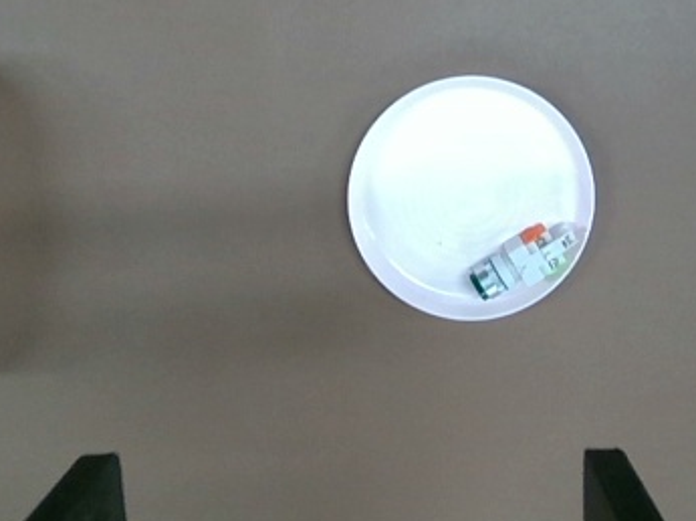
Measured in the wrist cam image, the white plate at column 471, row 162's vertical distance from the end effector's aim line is 2.3 centimetres up.
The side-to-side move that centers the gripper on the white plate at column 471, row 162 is 6.4 centimetres right.
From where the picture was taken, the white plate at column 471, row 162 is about 59.5 centimetres away.
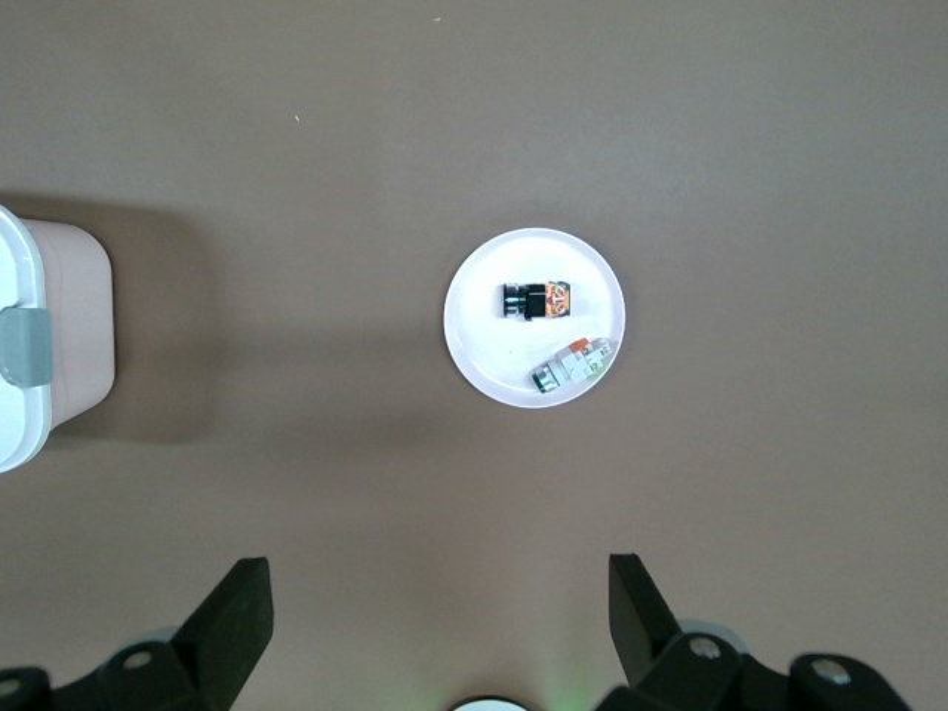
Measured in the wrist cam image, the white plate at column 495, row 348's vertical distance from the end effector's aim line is 1.8 centimetres up.
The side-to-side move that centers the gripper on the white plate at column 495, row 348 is 3.4 centimetres right.
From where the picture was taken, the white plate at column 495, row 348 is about 60.6 centimetres away.
